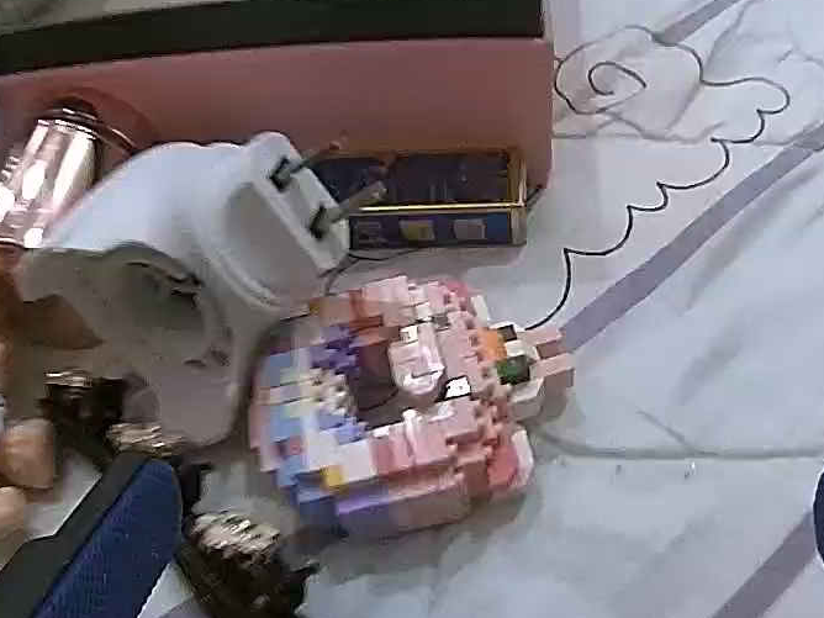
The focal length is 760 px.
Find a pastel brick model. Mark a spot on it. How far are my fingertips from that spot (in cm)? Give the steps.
Where the fingertips would meet: pixel (498, 455), depth ≈ 12.9 cm
Pastel brick model: pixel (394, 399), depth ≈ 14.0 cm
Forward = object depth − fingertip depth = 14.0 − 12.9 = 1.1 cm
Right of the fingertips ≈ -1.9 cm
Down from the fingertips ≈ -0.8 cm
Straight-line distance = √(forward² + right² + down²) = √(1.1² + (-1.9)² + (-0.8)²) = 2.3 cm
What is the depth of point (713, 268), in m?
0.178
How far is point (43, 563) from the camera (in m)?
0.074
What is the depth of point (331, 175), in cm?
18.8
